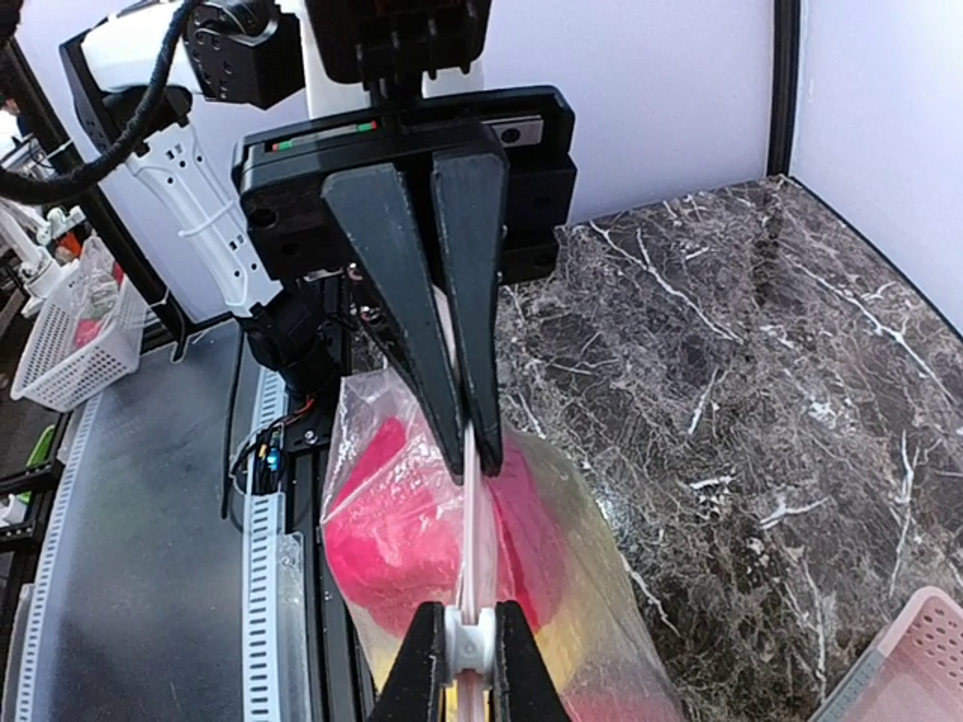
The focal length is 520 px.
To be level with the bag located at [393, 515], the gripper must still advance 3.7 centimeters.
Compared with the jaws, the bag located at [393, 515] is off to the left.
